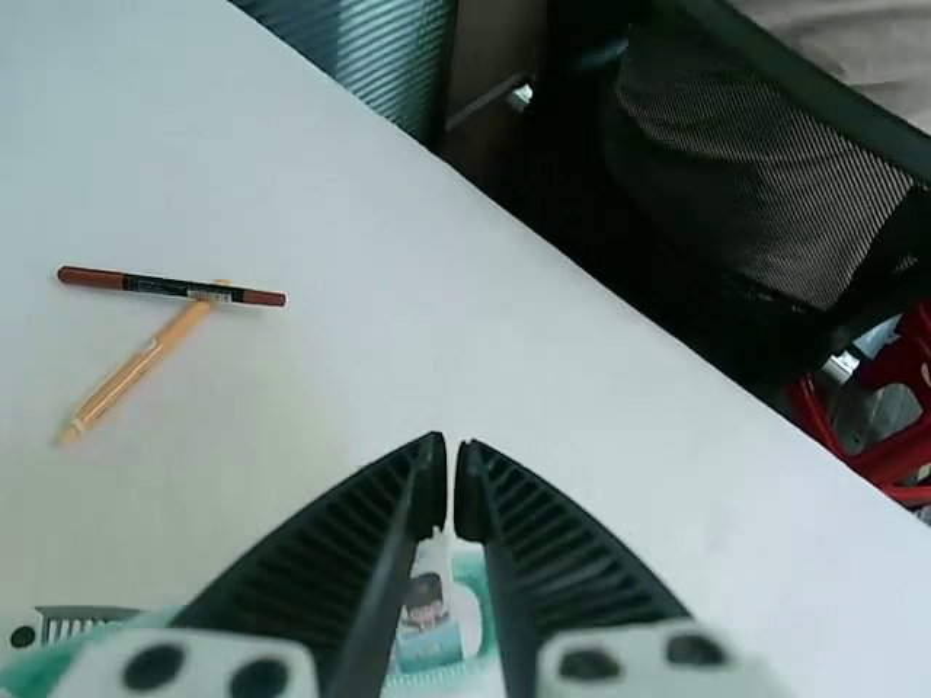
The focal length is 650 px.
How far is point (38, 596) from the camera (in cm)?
32.2
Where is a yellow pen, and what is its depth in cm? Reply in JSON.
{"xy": [138, 365], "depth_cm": 38.4}
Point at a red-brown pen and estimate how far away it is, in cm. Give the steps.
Position in the image: (172, 285)
Endpoints: (58, 273), (285, 301)
Size in pixels = √((285 − 58)² + (301 − 273)²) = 229 px
Actual size ≈ 13.3 cm
Depth = focal length × actual size ÷ size in pixels = 650 × 13.3 ÷ 229 = 37.8 cm
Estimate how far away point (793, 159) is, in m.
0.518
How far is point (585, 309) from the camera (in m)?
0.505
